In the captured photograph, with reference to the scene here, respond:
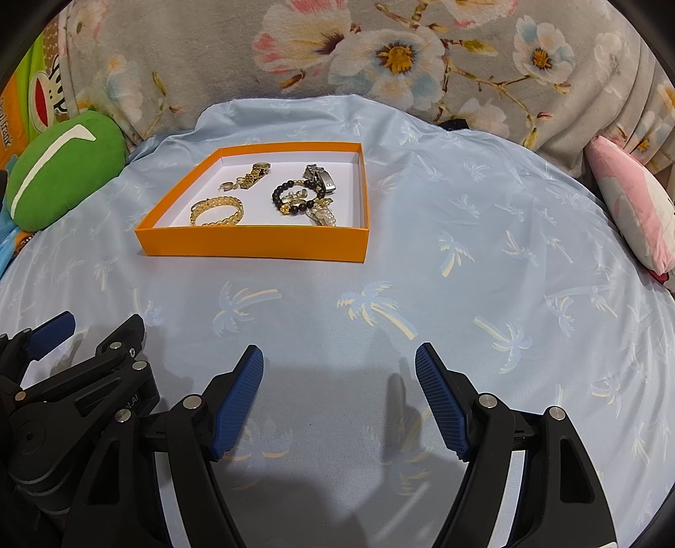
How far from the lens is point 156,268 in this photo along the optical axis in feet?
0.618

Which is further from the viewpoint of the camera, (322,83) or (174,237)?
(322,83)

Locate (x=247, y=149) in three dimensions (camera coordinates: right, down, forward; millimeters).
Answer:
(-128, -189, 316)

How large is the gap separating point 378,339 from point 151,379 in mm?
123

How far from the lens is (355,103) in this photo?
1.252 ft

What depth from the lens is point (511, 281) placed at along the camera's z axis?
0.621ft

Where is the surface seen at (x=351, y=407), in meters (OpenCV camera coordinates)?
(0.006, 0.063, 0.123)

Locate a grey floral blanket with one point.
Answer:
(380, 55)

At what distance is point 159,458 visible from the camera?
0.091 meters

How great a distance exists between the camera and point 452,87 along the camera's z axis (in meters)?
0.370

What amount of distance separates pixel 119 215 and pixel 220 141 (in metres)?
0.225

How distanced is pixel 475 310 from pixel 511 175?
1.046 ft

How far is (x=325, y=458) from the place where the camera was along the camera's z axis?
0.104 m

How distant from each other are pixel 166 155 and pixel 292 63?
0.290m

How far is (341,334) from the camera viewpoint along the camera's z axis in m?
0.154

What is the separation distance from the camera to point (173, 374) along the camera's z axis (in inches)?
5.01

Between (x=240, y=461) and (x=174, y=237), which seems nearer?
(x=240, y=461)

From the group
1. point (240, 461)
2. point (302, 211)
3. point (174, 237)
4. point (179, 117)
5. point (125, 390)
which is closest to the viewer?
point (125, 390)
